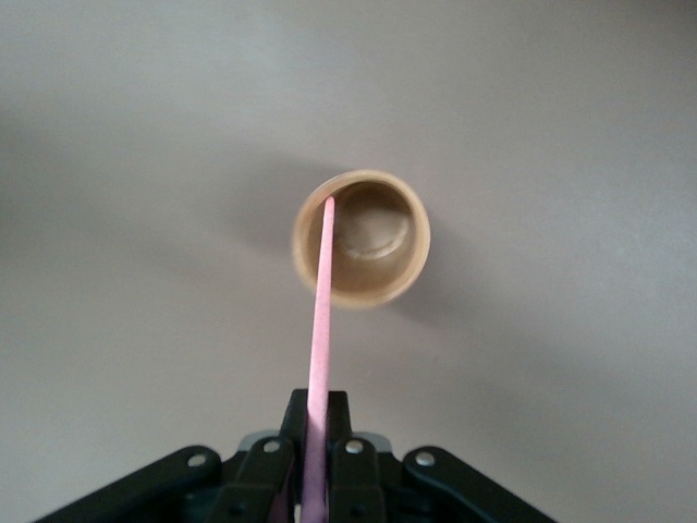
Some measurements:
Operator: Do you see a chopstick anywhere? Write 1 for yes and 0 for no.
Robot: 1
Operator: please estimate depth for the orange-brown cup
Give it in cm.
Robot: 36.4 centimeters
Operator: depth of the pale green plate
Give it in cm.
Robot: Not in frame
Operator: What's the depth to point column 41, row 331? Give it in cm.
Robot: 43.0 centimeters
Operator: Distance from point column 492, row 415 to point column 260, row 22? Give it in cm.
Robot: 41.6 centimeters
